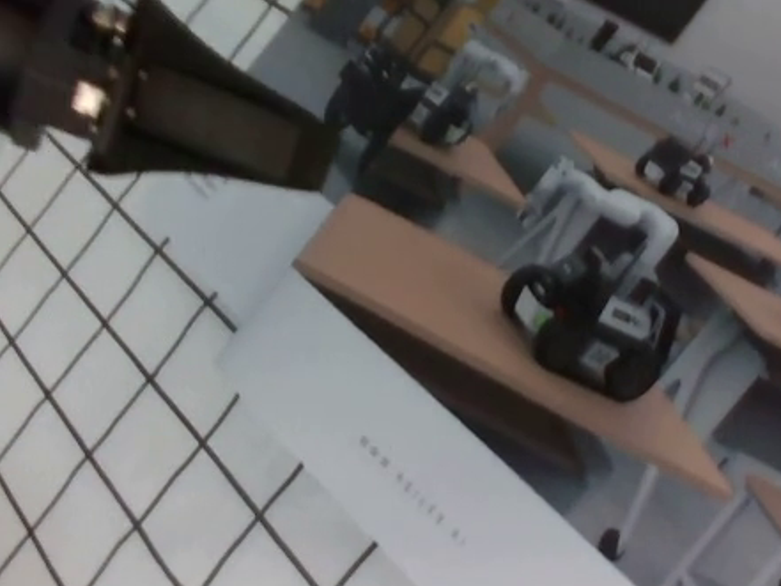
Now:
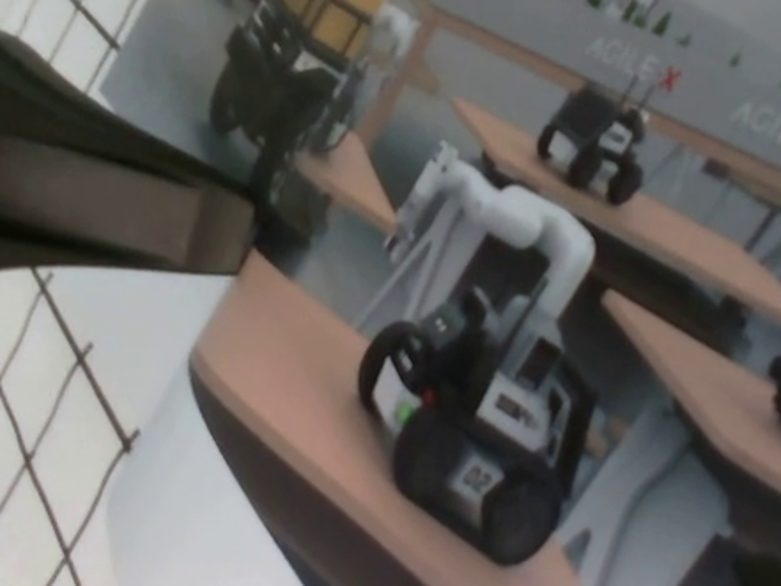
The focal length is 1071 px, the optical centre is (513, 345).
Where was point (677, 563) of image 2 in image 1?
[734, 393]
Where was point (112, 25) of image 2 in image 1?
hidden
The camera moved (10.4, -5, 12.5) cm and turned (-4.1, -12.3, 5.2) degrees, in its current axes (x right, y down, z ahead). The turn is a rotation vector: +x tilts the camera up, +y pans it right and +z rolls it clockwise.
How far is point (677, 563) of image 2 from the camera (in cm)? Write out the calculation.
In image 1: (734, 393)
Lens distortion: small
Without the rotation = (734, 393) rotated by (4.1, 12.3, -5.2) degrees = (989, 284)
Parallax in x = 989 - 677 = 312 px
Pixels from centre = 989 - 513 = 476 px
Depth = (focal length * move right - pixels from centre * move ahead) / parallax = (1071 * 10.4 - 476 * 12.5) / 312 = (11138.4 - 5950) / 312 = 5188.4 / 312 = 16.6 cm
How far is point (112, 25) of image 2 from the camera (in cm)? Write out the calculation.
In image 1: hidden, so can't triangulate
Depth by eye: about 39.6 cm
